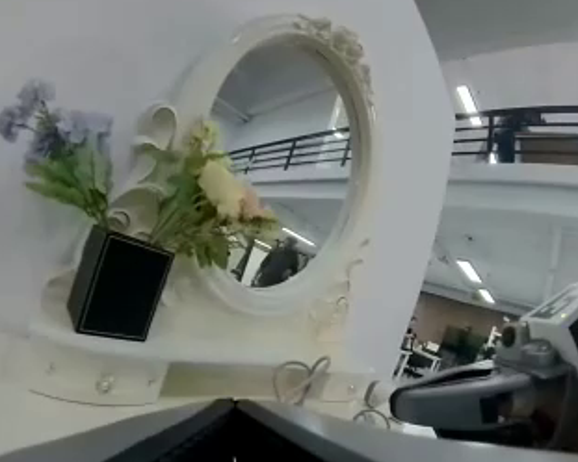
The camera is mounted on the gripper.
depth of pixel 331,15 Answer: Estimated at 674 millimetres.
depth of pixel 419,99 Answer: Estimated at 1088 millimetres.
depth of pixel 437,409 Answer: Estimated at 168 millimetres.
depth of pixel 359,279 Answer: Estimated at 811 millimetres.
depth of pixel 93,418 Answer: Estimated at 224 millimetres.
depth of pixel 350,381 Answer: Estimated at 623 millimetres.
